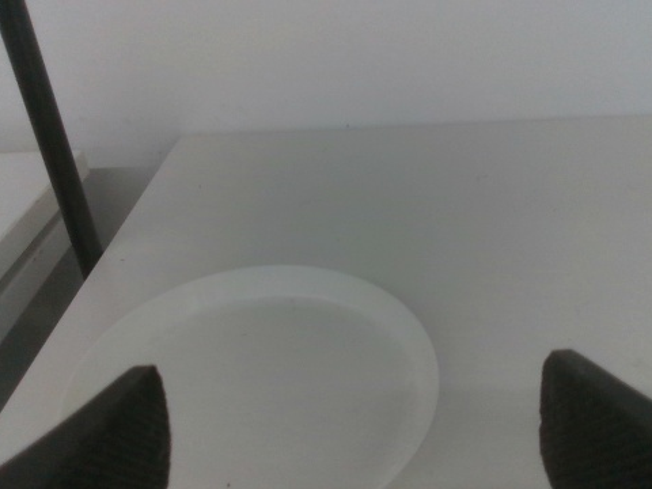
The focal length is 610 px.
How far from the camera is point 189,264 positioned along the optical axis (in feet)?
1.447

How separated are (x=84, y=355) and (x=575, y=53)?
1.627ft

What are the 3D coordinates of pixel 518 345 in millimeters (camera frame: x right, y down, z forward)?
(108, 57, 343)

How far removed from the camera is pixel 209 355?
0.354m

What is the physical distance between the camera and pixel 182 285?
0.393 m

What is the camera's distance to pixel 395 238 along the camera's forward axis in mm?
451

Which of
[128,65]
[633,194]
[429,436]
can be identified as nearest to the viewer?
[429,436]

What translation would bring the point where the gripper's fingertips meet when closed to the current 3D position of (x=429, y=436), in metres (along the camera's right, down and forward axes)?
(0.043, 0.061, 0.175)

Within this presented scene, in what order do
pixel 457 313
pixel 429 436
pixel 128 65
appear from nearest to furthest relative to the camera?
pixel 429 436 → pixel 457 313 → pixel 128 65

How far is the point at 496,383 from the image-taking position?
320 millimetres

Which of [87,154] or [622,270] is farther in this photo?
[87,154]

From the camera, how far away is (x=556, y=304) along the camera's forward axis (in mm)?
372

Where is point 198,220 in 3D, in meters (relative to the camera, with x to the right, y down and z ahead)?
(-0.102, -0.019, 0.495)

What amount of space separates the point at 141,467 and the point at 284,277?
11.65 inches

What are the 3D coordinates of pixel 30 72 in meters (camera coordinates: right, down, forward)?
(-0.181, -0.106, 0.383)

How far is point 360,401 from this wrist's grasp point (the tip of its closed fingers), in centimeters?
20.1

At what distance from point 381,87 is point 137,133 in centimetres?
25.6

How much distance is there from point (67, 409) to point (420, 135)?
0.419 metres

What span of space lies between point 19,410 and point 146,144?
377mm

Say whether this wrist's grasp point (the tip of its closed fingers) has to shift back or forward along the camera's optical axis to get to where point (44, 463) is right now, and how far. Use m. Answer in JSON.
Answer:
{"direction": "back", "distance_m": 0.036}

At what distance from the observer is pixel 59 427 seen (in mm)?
94

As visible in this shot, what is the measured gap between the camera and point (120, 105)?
2.066 feet

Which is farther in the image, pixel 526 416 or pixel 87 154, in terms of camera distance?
pixel 87 154

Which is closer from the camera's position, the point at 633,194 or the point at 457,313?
the point at 457,313

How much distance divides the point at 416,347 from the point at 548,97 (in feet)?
1.210

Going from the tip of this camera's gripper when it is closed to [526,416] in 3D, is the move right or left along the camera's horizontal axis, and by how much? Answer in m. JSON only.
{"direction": "right", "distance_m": 0.091}

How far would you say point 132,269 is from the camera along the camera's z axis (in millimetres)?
440
